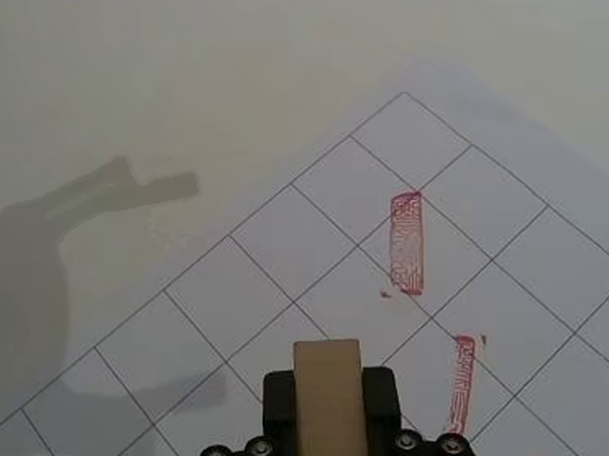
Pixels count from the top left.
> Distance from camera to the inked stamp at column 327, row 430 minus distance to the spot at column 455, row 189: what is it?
-94mm
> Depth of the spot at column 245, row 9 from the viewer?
301mm
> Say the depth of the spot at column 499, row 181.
253mm
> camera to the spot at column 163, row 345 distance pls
240mm
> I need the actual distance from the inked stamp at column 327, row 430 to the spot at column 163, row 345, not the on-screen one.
99mm
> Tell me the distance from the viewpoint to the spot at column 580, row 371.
223mm
